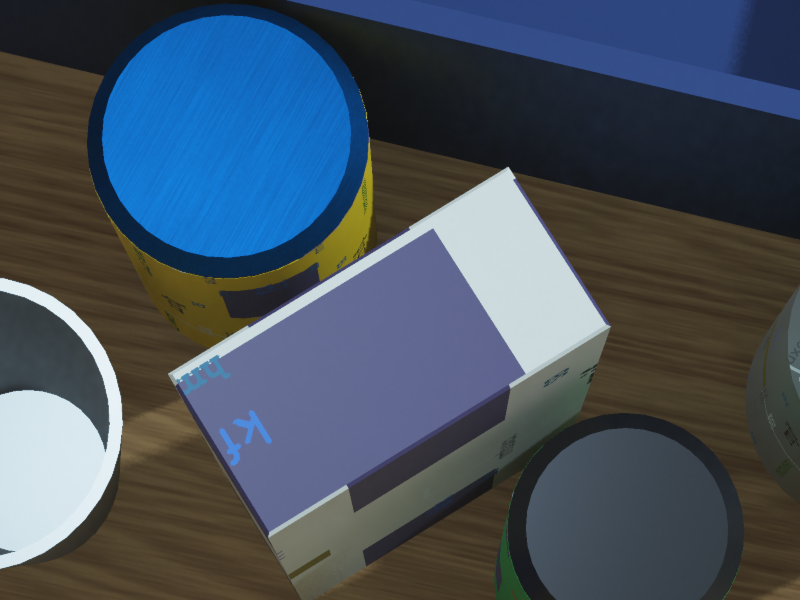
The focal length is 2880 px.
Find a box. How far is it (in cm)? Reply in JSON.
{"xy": [399, 384], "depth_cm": 60.2}
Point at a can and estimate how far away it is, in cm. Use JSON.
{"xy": [232, 164], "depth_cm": 66.9}
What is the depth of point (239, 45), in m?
0.67
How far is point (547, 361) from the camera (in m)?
0.60
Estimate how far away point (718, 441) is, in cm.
77.9
